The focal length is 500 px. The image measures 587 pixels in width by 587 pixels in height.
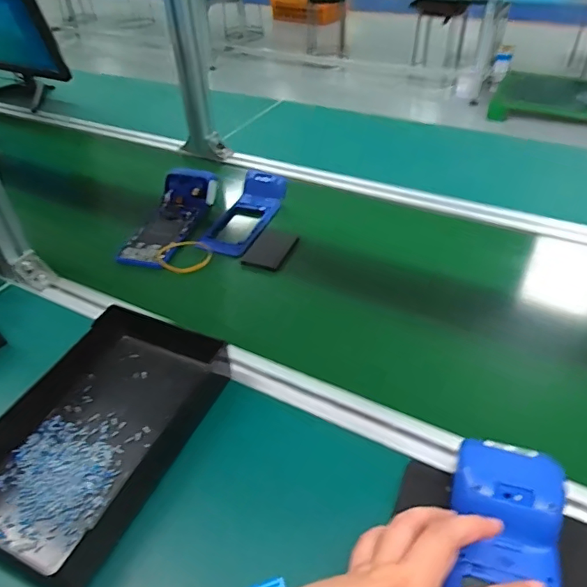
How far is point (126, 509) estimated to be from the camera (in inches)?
16.48

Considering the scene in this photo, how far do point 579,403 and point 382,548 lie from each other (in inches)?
62.63

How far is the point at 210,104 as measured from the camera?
971 millimetres

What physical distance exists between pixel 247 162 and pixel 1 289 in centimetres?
55.5

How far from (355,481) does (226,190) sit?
0.723 metres

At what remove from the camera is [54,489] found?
461 mm

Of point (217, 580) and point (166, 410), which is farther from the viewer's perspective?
point (166, 410)

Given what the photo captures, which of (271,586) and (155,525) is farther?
(155,525)

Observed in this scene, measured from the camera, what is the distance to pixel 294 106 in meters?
1.179

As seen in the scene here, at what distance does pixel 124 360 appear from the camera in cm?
57.6

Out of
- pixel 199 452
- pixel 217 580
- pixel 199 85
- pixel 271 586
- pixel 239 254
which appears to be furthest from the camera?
pixel 199 85

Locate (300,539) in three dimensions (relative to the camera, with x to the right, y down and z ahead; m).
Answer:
(0.007, 0.225, 0.455)

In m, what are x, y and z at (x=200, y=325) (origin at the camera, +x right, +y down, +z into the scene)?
(-0.189, 0.064, 1.011)

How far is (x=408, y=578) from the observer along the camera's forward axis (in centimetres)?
31.5

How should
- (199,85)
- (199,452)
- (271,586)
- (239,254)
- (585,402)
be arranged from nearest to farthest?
(271,586)
(199,452)
(239,254)
(199,85)
(585,402)

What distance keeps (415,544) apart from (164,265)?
20.22 inches

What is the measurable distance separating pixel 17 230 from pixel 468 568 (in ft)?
2.396

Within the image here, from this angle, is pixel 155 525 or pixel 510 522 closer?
pixel 510 522

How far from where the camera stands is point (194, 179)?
0.828 m

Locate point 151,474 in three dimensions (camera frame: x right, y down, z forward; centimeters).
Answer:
(-12.5, 16.0, 44.0)

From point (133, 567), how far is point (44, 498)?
10.6 centimetres

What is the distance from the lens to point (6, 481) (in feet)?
1.545

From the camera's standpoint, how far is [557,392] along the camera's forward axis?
171.9 cm
